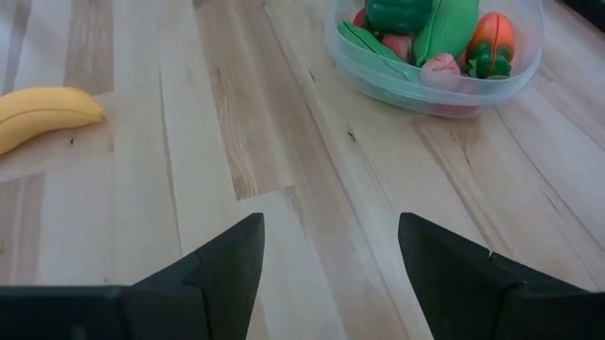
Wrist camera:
I need to know which of pixel (x=241, y=215) and pixel (x=426, y=121) is farther from the camera.
a) pixel (x=426, y=121)
b) pixel (x=241, y=215)
Answer: a) pixel (x=426, y=121)
What distance separates pixel (x=49, y=65) from the camera?
a) 0.142 meters
b) 0.637 meters
c) 0.301 meters
Answer: c) 0.301 meters
Between pixel (x=341, y=317) and pixel (x=449, y=162), what's the distance?
a) 0.144 meters
b) 0.033 meters
c) 0.068 meters
Answer: a) 0.144 meters
the depth at pixel (x=291, y=304)?
a) 0.297 meters
b) 0.123 meters
c) 0.191 meters
d) 0.461 meters
Answer: c) 0.191 meters
Quick sanity check: pixel (x=449, y=162) more than 0.1 meters out from the camera?
a) No
b) Yes
Answer: b) Yes
